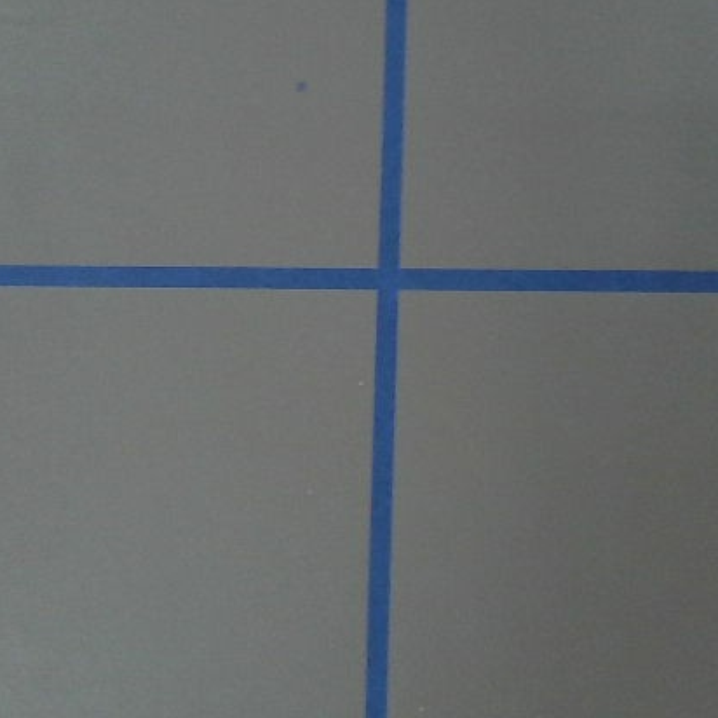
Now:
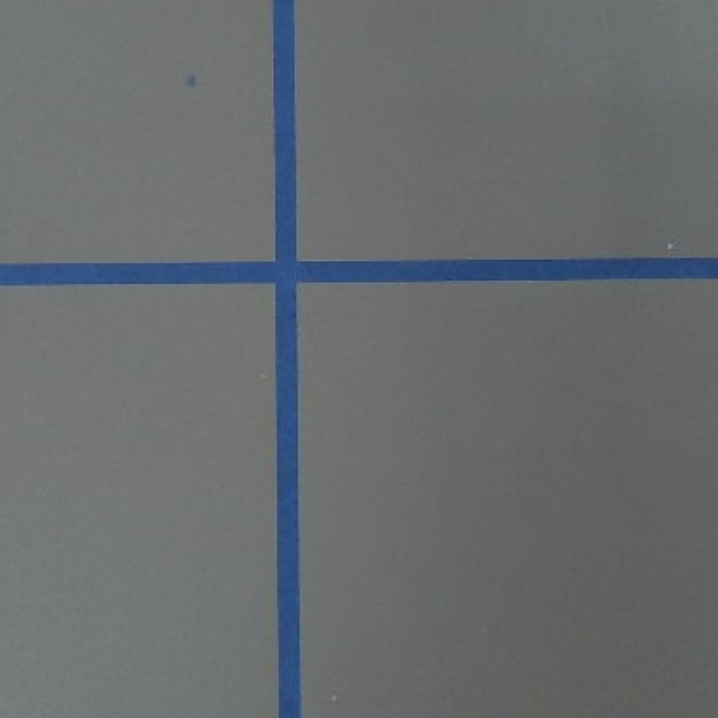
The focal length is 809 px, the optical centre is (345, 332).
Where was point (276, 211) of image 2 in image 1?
[379, 218]
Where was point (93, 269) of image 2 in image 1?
[198, 272]
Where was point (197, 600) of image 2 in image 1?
[290, 605]
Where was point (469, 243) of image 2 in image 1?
[576, 254]
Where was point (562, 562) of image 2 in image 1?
[665, 585]
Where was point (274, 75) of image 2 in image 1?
[382, 83]
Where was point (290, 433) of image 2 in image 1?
[387, 441]
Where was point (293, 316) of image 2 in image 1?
[394, 323]
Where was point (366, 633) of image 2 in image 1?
[459, 648]
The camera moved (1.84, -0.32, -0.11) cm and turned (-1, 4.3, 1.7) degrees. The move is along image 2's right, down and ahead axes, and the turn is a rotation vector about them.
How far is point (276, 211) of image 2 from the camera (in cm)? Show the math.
Match in image 1: (379, 218)
Lens distortion: small
Corrected for the turn = (379, 218) rotated by (1, -4.3, -1.7) degrees = (315, 204)
Parallax in x = 315 − 276 = 39 px
Pixels from centre = 315 − 345 = -30 px
Depth = (focal length × move right − pixels from centre × move ahead) ÷ parallax = (809 × 1.84 − (-30) × (-0.11)) ÷ 39 = (1488.56 − 3.3) ÷ 39 = 1485.26 ÷ 39 = 38.1 cm
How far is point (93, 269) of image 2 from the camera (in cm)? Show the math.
Match in image 1: (198, 272)
Lens distortion: small
Corrected for the turn = (198, 272) rotated by (1, -4.3, -1.7) degrees = (132, 262)
Parallax in x = 132 − 93 = 39 px
Pixels from centre = 132 − 345 = -213 px
Depth = (focal length × move right − pixels from centre × move ahead) ÷ parallax = (809 × 1.84 − (-213) × (-0.11)) ÷ 39 = (1488.56 − 23.43) ÷ 39 = 1465.13 ÷ 39 = 37.6 cm
